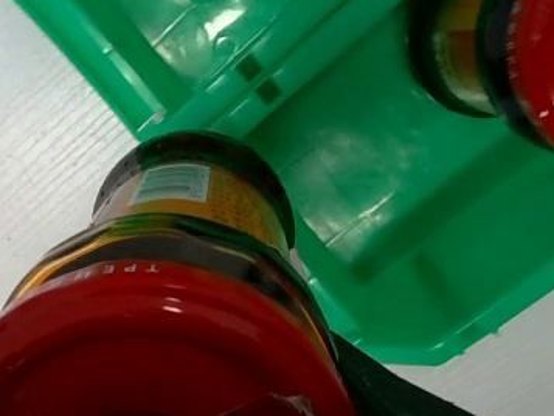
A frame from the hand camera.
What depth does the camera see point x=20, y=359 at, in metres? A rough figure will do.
0.08
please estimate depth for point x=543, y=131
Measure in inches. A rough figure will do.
6
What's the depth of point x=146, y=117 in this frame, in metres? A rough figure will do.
0.24
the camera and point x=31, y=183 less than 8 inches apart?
No
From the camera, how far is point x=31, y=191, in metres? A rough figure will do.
0.29
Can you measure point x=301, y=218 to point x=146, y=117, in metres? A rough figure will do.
0.09
